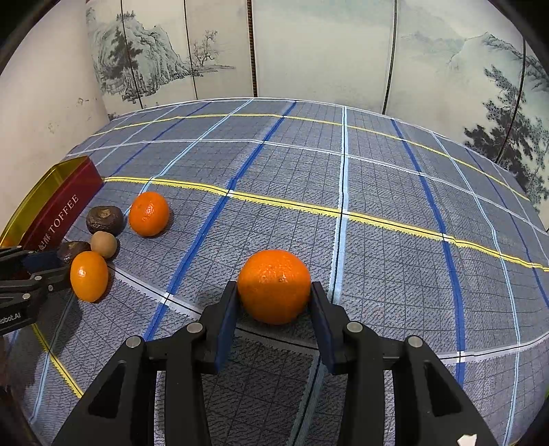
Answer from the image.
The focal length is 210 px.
> which one is more distant point (274, 236) or point (428, 184)
point (428, 184)
> Estimate the distance from the camera to point (237, 282).
about 110 mm
> Can you estimate how far point (118, 342) is from point (274, 236)?
about 141 mm
> How far off is point (173, 143) from whoever took this picture?
about 280 mm
> Point (286, 256) is how far from the camera?
about 109 mm
